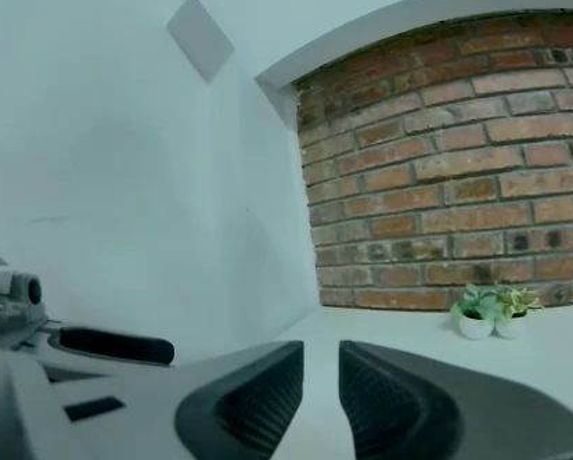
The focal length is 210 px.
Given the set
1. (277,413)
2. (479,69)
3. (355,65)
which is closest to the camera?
(277,413)

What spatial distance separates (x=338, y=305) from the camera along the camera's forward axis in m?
0.548

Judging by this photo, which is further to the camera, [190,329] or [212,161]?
[212,161]

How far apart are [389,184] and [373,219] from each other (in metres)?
0.093

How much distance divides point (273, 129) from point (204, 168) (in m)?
0.215

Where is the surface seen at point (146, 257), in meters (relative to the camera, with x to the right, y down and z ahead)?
(-0.309, 0.056, 0.423)

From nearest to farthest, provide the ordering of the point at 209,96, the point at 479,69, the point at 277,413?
the point at 277,413 < the point at 479,69 < the point at 209,96

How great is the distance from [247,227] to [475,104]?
0.580 meters

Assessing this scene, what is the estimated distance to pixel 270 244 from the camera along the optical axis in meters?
0.503

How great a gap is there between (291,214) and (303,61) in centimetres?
40.9

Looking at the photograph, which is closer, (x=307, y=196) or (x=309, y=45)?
(x=309, y=45)

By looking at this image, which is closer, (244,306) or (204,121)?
(244,306)

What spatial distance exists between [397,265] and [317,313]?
0.246 meters

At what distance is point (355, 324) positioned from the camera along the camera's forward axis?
1.405ft

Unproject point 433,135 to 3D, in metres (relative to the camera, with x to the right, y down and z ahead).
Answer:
(0.320, -0.217, 0.374)

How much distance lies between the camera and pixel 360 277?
0.503 meters

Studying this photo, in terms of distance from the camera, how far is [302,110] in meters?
0.598

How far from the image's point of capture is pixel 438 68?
345 mm

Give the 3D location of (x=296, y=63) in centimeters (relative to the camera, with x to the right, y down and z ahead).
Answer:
(1.4, -43.7, 46.9)

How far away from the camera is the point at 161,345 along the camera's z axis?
16.2 centimetres

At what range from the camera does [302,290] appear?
21.76 inches

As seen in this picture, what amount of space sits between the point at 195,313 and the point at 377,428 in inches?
19.76

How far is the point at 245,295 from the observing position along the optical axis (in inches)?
18.68
